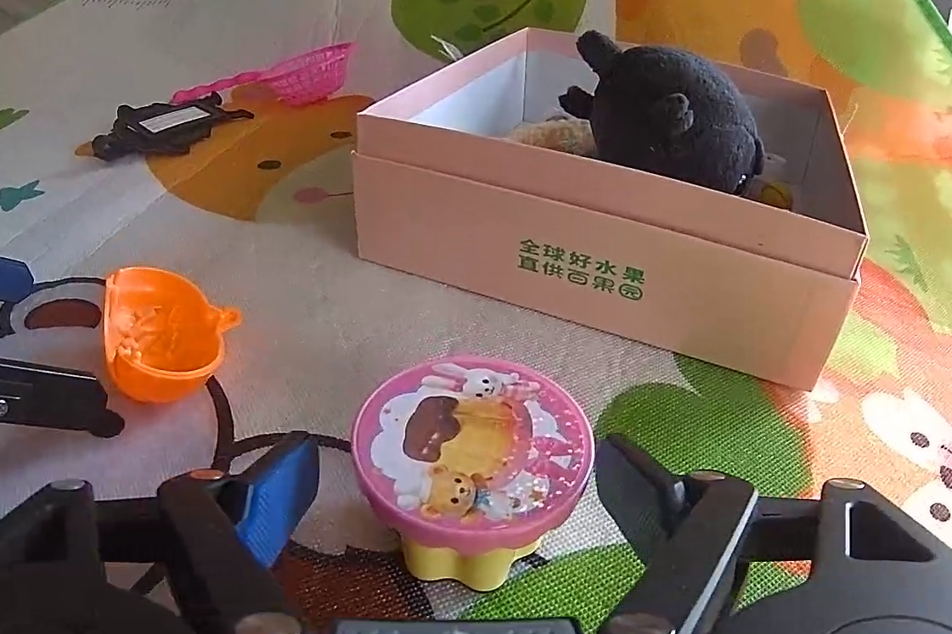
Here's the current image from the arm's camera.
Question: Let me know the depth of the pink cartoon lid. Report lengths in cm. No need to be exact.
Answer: 13

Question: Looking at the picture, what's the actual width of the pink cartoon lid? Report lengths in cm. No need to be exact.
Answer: 5

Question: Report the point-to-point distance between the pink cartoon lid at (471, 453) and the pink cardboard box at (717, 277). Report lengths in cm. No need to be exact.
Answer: 12

